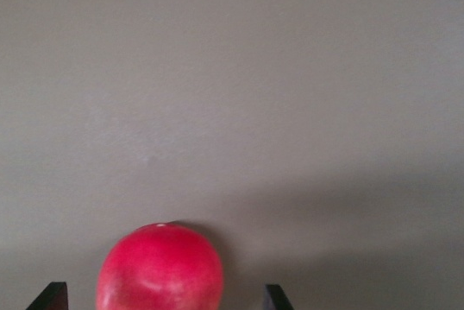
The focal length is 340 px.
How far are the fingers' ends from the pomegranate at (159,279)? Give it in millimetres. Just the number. 10
